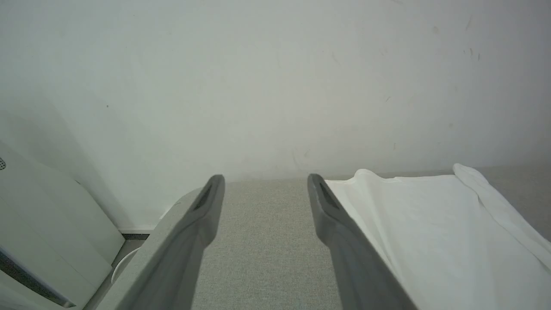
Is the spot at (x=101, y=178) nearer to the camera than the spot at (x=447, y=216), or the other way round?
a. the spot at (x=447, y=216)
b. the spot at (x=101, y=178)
a
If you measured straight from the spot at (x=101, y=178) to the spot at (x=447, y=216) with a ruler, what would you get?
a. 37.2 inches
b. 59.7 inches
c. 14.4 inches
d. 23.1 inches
a
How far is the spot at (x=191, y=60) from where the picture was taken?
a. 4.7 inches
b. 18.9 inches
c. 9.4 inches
b
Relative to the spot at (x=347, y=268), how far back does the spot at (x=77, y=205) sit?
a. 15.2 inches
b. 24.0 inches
b
